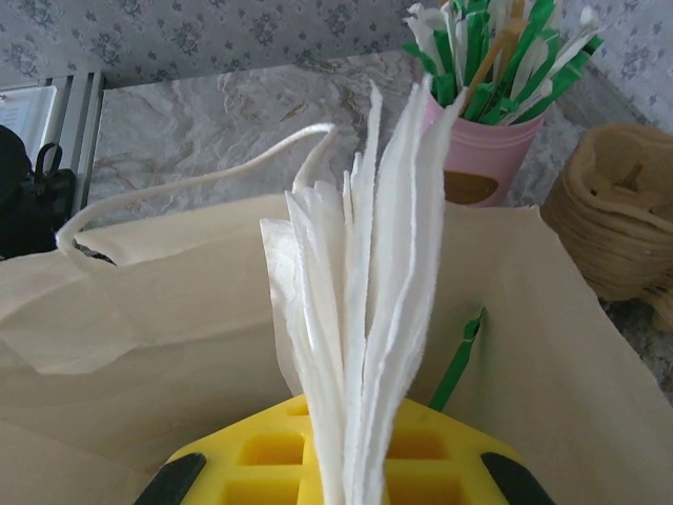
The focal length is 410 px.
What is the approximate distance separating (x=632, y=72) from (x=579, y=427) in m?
0.648

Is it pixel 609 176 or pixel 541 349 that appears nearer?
pixel 541 349

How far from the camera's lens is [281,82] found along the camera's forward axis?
600 millimetres

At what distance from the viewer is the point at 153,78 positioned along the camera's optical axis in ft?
2.125

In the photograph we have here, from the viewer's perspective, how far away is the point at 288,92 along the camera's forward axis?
1.926ft

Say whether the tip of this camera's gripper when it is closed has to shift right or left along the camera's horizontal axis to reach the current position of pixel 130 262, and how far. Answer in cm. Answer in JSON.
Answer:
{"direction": "left", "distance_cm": 6.1}

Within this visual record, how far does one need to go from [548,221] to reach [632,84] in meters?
0.384

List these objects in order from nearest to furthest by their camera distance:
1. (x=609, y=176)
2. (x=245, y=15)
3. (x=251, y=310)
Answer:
(x=251, y=310)
(x=609, y=176)
(x=245, y=15)

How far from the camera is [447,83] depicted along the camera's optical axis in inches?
12.02

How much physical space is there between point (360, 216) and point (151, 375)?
128 mm

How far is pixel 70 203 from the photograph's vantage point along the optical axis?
47.2 cm

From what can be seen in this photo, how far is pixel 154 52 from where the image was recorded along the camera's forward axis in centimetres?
61.5

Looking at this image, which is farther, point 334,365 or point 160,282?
point 160,282

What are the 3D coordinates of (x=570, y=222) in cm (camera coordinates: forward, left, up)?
(32.4, -18.5, 2.4)

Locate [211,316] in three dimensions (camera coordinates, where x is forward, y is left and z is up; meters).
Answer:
(0.142, 0.044, -0.022)

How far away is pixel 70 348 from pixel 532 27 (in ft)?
1.170

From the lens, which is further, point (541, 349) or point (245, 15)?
point (245, 15)

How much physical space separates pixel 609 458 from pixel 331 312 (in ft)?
0.290

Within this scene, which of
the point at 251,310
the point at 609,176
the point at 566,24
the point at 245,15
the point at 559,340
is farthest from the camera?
the point at 566,24

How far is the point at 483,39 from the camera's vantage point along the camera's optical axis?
301 mm

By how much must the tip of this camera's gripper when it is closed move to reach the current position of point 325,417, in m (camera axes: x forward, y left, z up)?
(-0.034, 0.003, 0.012)

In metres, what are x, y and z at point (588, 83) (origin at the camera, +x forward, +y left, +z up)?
(0.598, -0.368, 0.249)

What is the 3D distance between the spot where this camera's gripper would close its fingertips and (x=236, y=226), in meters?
0.060

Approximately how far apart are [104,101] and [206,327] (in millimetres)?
574

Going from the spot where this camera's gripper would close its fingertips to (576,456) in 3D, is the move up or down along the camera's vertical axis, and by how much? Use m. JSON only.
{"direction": "down", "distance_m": 0.021}

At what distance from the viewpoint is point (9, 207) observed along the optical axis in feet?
1.250

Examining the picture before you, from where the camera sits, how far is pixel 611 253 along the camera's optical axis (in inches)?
12.47
